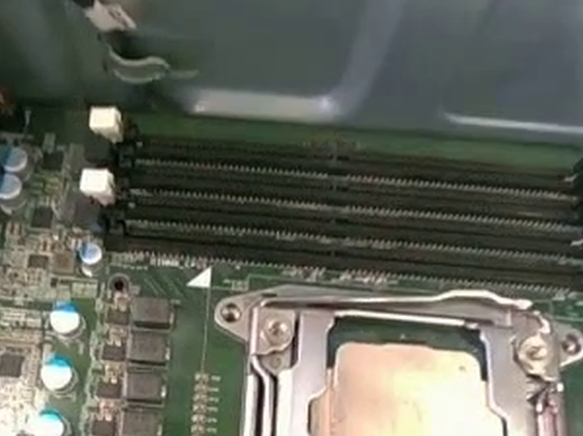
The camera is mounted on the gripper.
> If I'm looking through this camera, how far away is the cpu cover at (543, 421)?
about 21.1 centimeters
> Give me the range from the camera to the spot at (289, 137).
about 24.0 centimeters
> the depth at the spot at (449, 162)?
about 24.2 centimeters
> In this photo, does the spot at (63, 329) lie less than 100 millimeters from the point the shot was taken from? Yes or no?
no
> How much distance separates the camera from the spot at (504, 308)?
about 22.4 centimeters
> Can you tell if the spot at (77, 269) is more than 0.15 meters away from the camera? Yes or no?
yes
